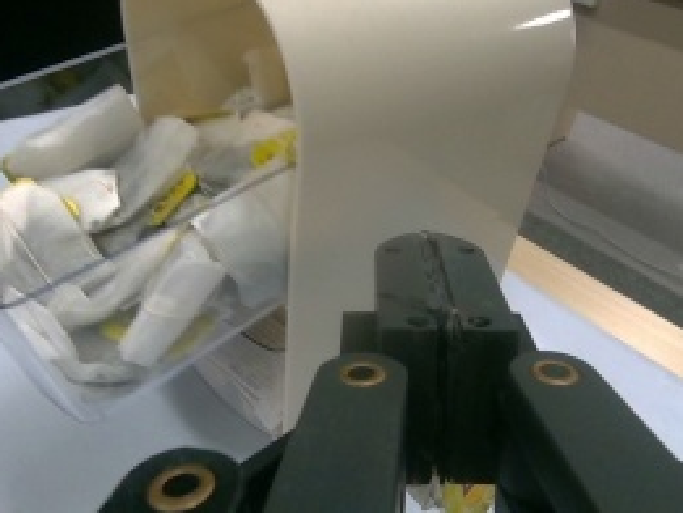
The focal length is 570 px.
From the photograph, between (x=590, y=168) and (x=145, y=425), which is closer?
(x=145, y=425)

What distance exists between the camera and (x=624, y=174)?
1.91 m

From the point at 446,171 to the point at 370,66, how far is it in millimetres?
67

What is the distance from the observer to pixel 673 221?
1.71 meters

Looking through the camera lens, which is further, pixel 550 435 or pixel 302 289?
pixel 302 289

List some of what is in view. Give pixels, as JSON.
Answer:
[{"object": "small yellow-and-white sachet", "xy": [456, 503]}]

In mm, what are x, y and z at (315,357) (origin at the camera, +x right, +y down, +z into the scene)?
(-10, 42, 238)

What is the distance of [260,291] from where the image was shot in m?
0.20

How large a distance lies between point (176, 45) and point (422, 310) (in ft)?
0.69

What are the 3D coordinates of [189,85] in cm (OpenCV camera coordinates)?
(-6.9, -7.8, 26.0)

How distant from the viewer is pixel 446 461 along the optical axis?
8.4 centimetres

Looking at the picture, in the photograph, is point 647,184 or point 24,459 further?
point 647,184

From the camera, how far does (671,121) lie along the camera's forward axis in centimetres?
132.6

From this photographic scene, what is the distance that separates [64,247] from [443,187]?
0.477 feet

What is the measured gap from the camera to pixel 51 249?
0.21 meters

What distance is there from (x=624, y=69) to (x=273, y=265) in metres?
1.43

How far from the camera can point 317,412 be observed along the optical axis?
0.211ft

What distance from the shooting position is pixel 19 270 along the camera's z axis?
0.665 feet
